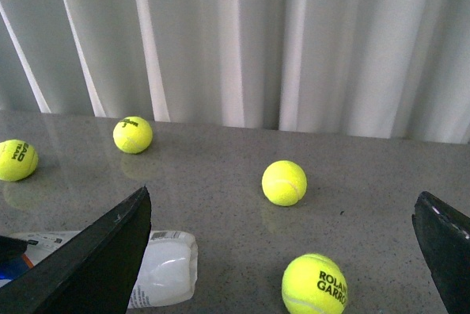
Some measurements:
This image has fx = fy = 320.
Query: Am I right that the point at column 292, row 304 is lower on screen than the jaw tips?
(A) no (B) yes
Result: B
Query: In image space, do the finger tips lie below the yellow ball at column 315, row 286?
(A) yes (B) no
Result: B
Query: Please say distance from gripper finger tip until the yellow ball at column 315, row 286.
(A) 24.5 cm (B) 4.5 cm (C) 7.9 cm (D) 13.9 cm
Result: A
